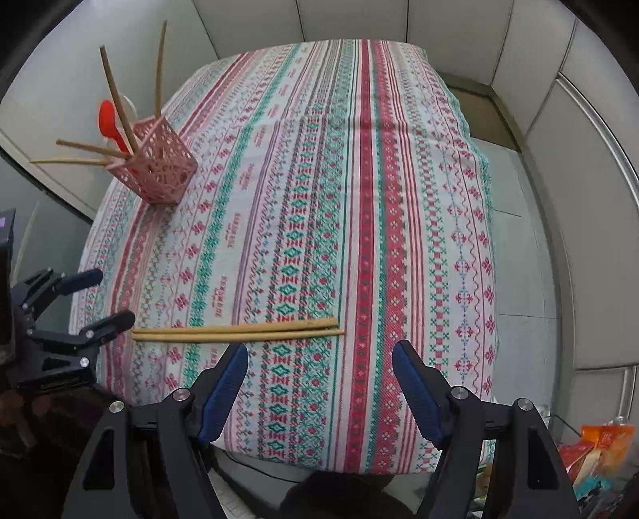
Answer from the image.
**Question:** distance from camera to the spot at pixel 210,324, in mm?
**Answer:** 221mm

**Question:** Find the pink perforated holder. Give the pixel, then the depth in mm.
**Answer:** 160,168, 220mm

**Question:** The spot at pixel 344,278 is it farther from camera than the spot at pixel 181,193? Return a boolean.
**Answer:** false

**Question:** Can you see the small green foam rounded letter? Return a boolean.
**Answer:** false

